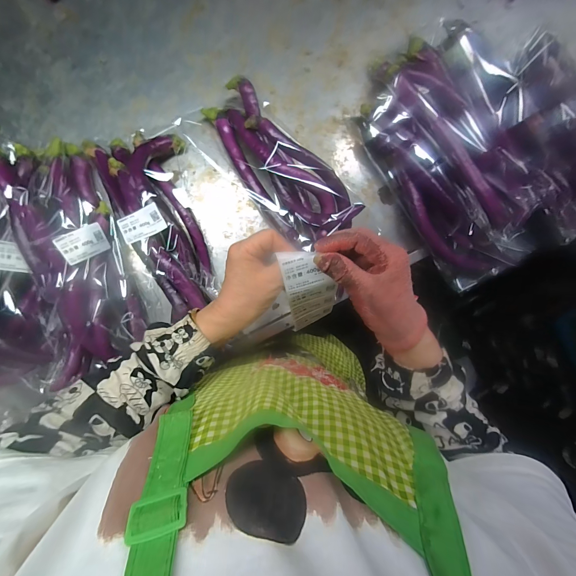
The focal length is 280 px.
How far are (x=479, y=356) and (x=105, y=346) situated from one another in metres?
1.407

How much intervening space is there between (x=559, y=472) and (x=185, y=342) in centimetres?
137.9

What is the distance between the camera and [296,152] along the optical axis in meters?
0.420

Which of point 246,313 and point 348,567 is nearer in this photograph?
point 348,567

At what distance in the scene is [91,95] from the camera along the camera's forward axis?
17.14 inches

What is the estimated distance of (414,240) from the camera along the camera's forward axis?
53.0 cm

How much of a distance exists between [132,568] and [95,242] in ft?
1.236

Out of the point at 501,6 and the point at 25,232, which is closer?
the point at 25,232

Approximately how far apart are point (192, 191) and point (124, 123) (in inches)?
5.61

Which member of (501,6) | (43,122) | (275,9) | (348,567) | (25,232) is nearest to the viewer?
(348,567)

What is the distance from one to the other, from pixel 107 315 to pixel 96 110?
0.320 meters

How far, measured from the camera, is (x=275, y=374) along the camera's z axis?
1.002 feet

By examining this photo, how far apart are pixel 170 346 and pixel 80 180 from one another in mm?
318

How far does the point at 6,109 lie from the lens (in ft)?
1.360

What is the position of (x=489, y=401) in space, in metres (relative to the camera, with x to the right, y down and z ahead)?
(0.891, 0.502, 1.247)

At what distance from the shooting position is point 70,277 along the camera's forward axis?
37.8 cm

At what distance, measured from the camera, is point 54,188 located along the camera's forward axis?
1.274ft

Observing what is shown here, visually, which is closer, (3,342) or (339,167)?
(3,342)

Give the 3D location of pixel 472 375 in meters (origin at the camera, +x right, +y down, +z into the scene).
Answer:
(0.848, 0.404, 1.298)

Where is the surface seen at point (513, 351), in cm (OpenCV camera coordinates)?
(87.9, 25.0, 110.1)

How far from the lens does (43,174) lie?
0.380 metres

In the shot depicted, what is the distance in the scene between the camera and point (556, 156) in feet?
1.622

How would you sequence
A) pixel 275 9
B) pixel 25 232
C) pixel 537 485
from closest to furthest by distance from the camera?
pixel 537 485 → pixel 25 232 → pixel 275 9
